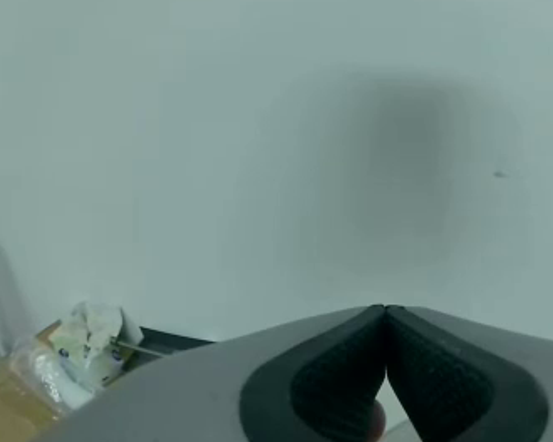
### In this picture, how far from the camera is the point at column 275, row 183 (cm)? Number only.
40.5

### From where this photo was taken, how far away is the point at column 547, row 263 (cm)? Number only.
30.4

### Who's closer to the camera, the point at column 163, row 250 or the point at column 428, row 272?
point at column 428, row 272

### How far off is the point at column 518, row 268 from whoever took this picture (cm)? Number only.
32.3

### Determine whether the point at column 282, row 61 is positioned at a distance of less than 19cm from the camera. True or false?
false

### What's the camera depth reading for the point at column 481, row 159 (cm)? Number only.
31.2

